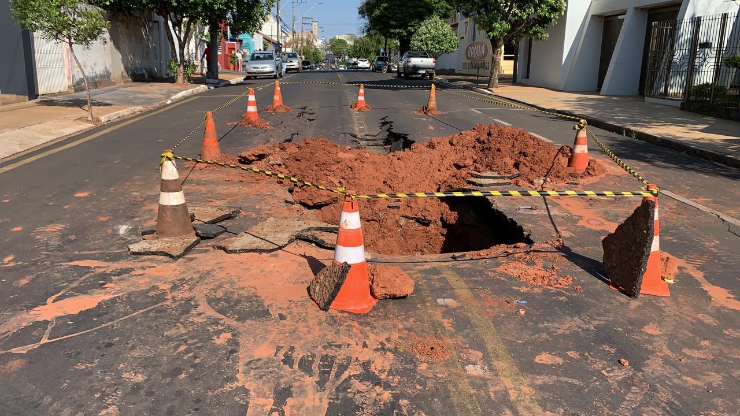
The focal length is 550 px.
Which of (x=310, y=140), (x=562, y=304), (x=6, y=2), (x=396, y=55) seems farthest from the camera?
(x=396, y=55)

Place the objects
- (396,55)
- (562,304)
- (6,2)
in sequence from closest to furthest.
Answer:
(562,304) → (6,2) → (396,55)

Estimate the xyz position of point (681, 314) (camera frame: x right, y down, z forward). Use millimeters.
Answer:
(2348, 800, 4148)

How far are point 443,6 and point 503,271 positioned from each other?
53.1 metres

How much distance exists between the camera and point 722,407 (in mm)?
3031

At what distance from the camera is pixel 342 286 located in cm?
411

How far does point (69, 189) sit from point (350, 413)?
611 cm

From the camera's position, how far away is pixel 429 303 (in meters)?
4.24

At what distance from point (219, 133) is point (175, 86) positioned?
50.0 feet

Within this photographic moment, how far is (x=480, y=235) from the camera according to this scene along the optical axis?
769 cm

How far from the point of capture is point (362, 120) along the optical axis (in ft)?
48.0

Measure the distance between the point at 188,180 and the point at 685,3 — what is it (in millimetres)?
18837

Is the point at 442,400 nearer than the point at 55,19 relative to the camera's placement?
Yes

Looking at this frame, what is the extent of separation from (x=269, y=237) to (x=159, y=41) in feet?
105

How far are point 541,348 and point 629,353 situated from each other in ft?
1.83

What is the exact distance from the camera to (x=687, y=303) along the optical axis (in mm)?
4336

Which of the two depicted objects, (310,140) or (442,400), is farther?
(310,140)

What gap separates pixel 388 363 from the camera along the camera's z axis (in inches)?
135

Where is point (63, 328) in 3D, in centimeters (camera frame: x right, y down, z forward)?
(-210, 82, 376)

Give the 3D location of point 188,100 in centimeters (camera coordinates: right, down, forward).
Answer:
(-680, -401, 2056)

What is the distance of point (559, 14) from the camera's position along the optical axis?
25.4m

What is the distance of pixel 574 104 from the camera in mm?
20109

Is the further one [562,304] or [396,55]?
[396,55]
